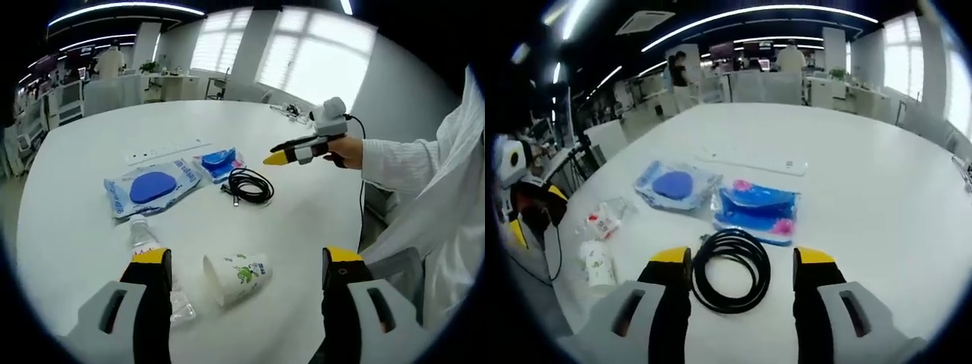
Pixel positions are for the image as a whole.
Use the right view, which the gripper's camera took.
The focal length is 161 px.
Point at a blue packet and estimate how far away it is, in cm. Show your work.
Location: (759, 209)
Edges: (711, 202), (794, 220)
Apparent size = √((794 − 711)² + (220 − 202)²) = 85 px
True size ≈ 14.0 cm
Depth = focal length × true size ÷ apparent size = 161 × 14.0 ÷ 85 = 26.5 cm
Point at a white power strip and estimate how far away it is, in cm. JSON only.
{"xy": [752, 159], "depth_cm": 39.5}
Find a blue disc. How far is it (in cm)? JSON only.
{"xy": [674, 184], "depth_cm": 33.1}
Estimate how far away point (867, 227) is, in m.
0.198
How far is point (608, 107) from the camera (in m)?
3.350
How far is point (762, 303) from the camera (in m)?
0.150
